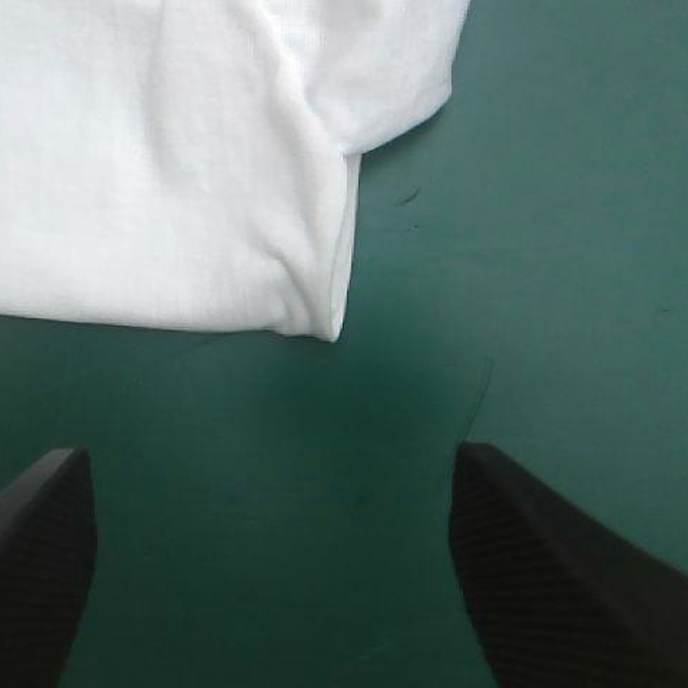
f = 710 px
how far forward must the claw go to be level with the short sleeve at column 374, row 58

12.1 cm

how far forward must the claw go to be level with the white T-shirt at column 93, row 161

14.7 cm

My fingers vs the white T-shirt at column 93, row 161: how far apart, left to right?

5.9 cm to the left

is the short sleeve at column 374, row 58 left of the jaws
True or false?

false

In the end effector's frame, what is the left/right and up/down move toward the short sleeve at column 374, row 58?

3.3 cm to the right, 6.9 cm up

